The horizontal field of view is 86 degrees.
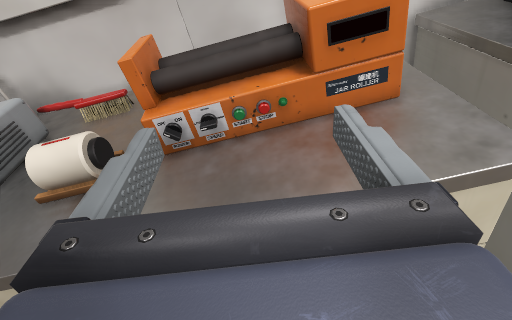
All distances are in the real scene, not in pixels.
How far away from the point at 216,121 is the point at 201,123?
3.0 cm

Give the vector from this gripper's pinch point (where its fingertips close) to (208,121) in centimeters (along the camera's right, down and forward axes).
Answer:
(-8.7, -5.8, 37.5)

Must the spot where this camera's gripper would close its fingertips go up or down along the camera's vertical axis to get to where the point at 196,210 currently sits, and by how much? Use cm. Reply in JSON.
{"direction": "down", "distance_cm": 3.1}

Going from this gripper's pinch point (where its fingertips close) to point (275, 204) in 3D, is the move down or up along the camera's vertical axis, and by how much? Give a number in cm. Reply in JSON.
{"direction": "down", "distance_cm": 2.9}

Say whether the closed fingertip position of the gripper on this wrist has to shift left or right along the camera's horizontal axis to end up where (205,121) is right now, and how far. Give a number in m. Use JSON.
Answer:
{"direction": "left", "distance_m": 0.094}

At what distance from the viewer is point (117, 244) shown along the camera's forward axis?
7.1cm

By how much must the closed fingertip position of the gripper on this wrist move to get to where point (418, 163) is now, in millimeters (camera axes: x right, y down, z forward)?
(251, 22, 252)

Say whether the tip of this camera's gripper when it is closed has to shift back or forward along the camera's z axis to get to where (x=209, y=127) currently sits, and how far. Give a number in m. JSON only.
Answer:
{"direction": "forward", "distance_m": 0.367}

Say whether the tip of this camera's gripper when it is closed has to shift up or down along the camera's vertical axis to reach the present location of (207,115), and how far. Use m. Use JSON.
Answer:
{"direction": "up", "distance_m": 0.070}

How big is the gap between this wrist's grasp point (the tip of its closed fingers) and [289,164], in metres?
0.326

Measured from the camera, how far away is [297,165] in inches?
18.70

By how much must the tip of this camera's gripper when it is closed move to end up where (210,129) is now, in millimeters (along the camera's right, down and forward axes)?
(-88, -46, 403)

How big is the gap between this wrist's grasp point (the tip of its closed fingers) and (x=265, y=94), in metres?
0.384

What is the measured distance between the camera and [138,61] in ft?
1.751

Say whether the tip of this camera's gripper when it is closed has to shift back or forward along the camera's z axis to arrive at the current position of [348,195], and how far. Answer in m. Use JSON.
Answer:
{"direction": "back", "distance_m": 0.086}

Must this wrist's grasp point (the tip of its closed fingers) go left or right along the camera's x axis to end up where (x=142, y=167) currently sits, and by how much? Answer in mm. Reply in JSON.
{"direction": "left", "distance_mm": 49}

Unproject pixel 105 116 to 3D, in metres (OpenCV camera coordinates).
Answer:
(-0.470, -0.136, 0.859)

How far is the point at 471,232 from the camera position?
63 millimetres

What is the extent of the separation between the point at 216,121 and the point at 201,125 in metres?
0.030

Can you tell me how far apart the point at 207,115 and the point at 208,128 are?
0.027 metres
